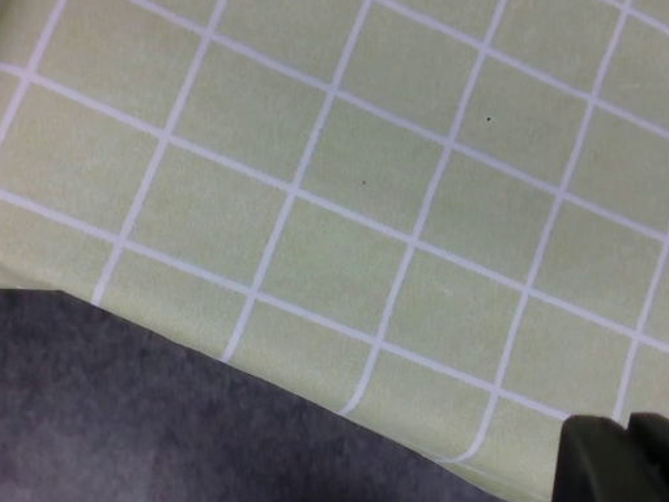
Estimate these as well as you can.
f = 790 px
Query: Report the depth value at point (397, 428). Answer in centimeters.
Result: 29 centimeters
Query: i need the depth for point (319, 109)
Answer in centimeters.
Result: 29 centimeters
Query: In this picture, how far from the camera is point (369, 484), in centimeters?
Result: 44 centimeters
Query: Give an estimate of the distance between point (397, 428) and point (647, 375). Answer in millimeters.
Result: 100 millimeters
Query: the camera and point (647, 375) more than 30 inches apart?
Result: No
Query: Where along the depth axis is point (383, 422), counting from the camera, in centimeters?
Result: 29 centimeters
